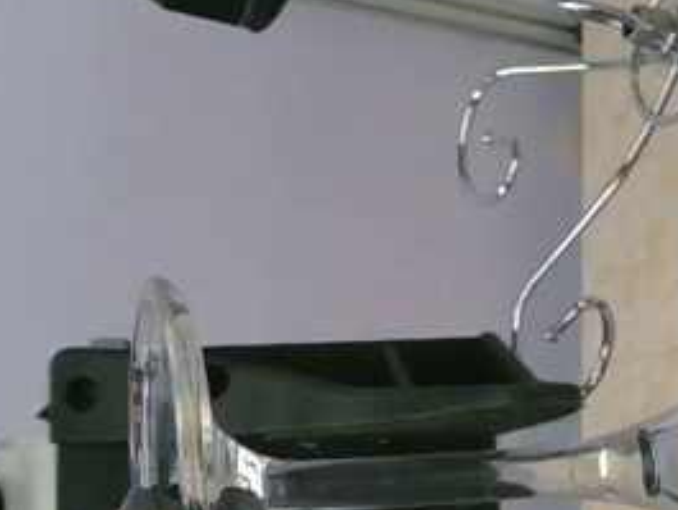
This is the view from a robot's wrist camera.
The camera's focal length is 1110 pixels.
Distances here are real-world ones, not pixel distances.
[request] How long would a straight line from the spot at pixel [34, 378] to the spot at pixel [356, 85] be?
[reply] Best guess: 41.4 cm.
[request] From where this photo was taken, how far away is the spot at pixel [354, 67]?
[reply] The camera is 107.7 cm from the spot at pixel [354, 67].
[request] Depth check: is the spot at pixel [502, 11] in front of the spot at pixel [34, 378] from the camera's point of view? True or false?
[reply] false
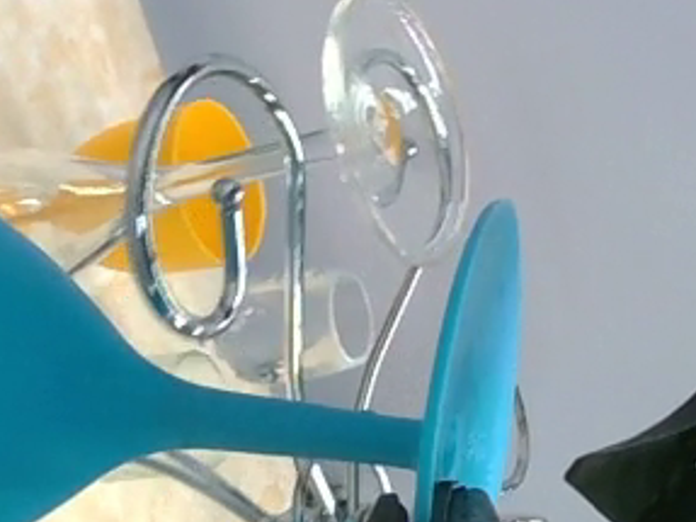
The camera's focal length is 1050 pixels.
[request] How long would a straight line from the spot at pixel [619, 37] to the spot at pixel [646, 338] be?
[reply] Best guess: 23.9 cm.
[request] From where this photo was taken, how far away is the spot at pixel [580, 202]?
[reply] The camera is 82.0 cm from the spot at pixel [580, 202].
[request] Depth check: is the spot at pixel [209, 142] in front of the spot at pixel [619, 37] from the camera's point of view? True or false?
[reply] true
